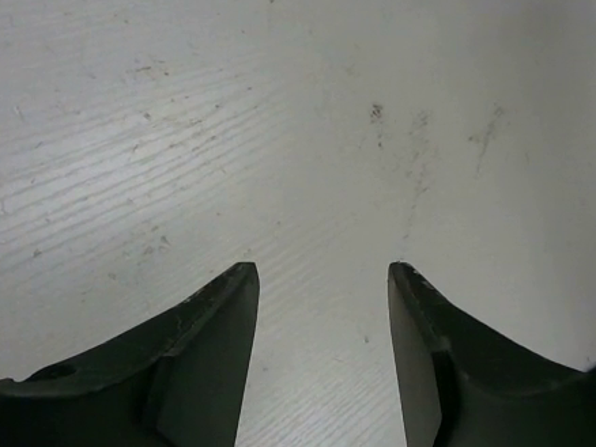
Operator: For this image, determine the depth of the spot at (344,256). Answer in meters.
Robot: About 0.25 meters from the camera.
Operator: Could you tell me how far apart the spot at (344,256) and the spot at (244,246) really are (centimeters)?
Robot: Straight line: 5 centimeters.
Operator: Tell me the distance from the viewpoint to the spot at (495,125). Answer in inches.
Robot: Roughly 13 inches.
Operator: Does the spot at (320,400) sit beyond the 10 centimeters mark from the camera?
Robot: yep
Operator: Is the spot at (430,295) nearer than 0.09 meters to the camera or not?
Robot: nope
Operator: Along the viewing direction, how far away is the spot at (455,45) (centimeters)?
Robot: Approximately 32 centimeters.
